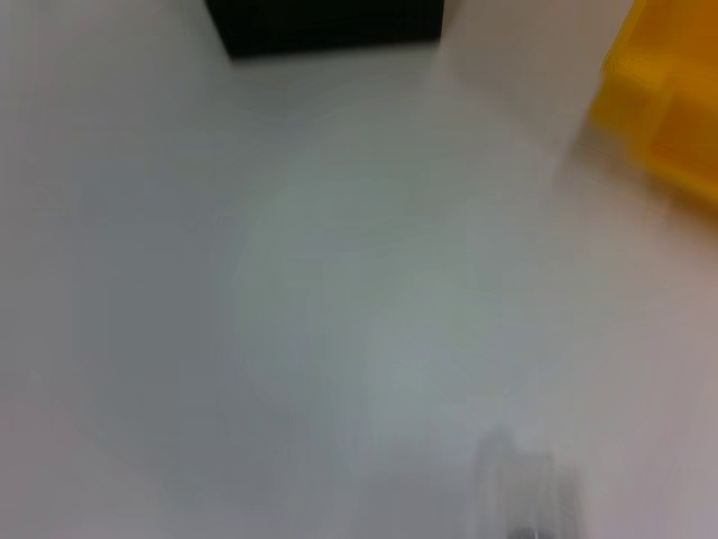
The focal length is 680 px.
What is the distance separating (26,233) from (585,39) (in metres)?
0.19

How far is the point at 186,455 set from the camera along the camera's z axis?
197 mm

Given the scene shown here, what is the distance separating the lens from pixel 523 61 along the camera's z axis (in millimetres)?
221

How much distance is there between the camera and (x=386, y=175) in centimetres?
21.4

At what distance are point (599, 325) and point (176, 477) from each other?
0.426ft

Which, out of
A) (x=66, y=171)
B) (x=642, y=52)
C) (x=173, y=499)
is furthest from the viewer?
(x=66, y=171)

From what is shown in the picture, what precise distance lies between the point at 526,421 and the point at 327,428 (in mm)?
57

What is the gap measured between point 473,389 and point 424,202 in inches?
2.32

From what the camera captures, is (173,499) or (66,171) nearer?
(173,499)

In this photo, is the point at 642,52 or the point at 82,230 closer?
the point at 642,52

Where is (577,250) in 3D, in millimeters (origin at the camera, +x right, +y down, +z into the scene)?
(63, -6, 206)

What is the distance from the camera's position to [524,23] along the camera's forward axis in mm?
224

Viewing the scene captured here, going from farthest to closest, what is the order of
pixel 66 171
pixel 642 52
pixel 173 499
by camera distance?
pixel 66 171 → pixel 173 499 → pixel 642 52

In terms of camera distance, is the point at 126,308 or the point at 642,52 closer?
the point at 642,52

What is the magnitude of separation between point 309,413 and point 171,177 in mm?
87

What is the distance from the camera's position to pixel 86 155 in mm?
220

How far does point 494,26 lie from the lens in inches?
8.83

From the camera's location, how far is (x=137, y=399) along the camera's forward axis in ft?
0.66

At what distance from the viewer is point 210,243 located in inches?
8.33

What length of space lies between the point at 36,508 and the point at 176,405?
48mm

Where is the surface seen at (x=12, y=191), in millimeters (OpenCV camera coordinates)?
(-113, -25, 219)

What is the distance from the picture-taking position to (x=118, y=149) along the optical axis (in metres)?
0.22

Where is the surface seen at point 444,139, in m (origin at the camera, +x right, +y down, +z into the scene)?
(0.025, -0.042, 0.216)
